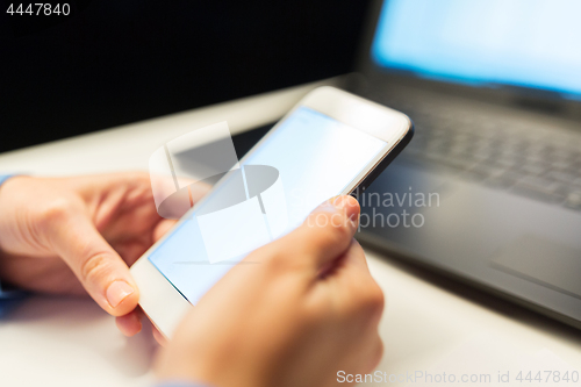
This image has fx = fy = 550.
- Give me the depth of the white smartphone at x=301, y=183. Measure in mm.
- 223 mm
